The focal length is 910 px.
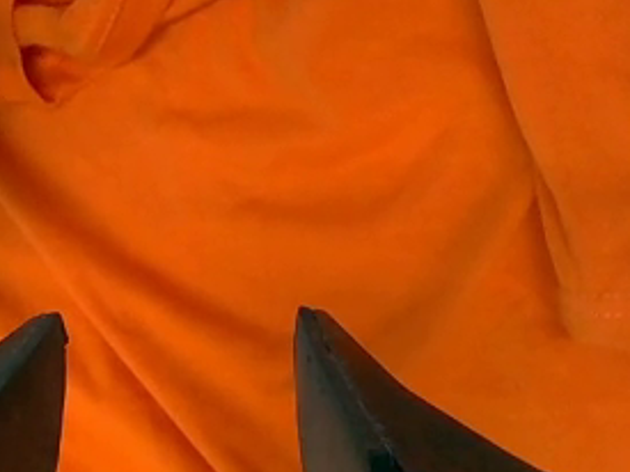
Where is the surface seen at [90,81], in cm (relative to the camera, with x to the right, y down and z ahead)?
(-9.2, -6.4, 36.3)

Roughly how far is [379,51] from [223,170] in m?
0.076

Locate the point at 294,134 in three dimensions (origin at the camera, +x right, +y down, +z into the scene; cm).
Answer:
(-0.8, -3.8, 33.5)

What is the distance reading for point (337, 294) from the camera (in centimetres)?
34.2

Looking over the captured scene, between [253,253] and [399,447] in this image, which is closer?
[399,447]

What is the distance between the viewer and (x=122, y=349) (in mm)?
374

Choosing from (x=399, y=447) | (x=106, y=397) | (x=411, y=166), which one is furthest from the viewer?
(x=106, y=397)

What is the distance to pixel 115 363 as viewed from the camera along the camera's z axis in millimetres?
380

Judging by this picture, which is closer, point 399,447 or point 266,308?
point 399,447

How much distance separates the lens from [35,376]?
12.2cm

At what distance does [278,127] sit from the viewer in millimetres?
337

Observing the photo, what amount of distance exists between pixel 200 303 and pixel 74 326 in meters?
0.063

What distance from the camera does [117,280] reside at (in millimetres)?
372

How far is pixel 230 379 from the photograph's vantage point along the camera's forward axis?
0.363 metres

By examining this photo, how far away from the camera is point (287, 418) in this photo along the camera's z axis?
14.08 inches

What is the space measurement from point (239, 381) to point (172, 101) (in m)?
0.114

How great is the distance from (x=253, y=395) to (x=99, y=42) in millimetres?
150

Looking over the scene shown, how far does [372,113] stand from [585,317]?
0.099m

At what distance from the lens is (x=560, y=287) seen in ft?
0.956

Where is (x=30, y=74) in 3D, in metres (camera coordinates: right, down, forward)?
(-0.115, -0.066, 0.356)

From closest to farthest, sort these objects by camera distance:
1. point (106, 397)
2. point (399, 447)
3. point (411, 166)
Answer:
point (399, 447) < point (411, 166) < point (106, 397)

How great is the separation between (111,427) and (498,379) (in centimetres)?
16.6
